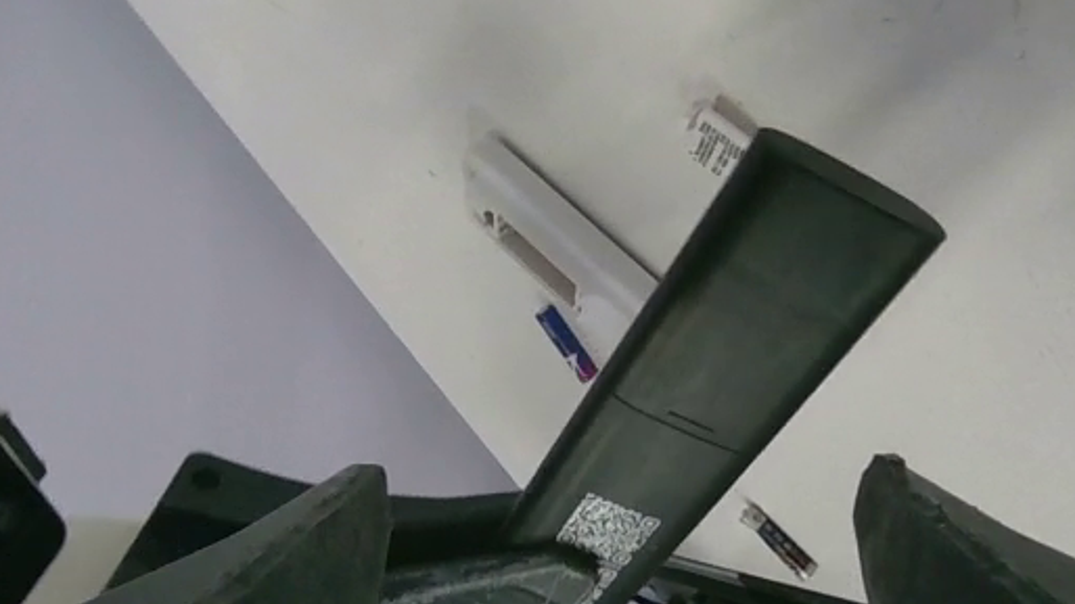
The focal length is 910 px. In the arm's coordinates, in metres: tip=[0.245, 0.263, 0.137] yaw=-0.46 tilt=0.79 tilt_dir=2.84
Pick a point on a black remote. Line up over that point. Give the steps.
Black remote: pixel (726, 339)
Where the gripper would land: (809, 306)
Offset right in the picture ≈ -0.009 m
Offset up in the picture ≈ -0.009 m
Picture right, in the arm's axes = (cos(yaw), sin(yaw)) = (cos(-0.46), sin(-0.46)) = (0.896, -0.444)
Picture up, in the arm's axes = (-sin(yaw), cos(yaw)) = (0.444, 0.896)
Move = offset right × picture right + offset up × picture up = -0.009 × (0.896, -0.444) + (-0.009) × (0.444, 0.896) = (-0.012, -0.004) m
Target = tip + move = (0.245, 0.263) + (-0.012, -0.004) = (0.233, 0.259) m
Distance to move = √((-0.012)² + (-0.004)²) = 0.013 m
Lined up already (within 0.02 m)? 0.013 < 0.02, so yes
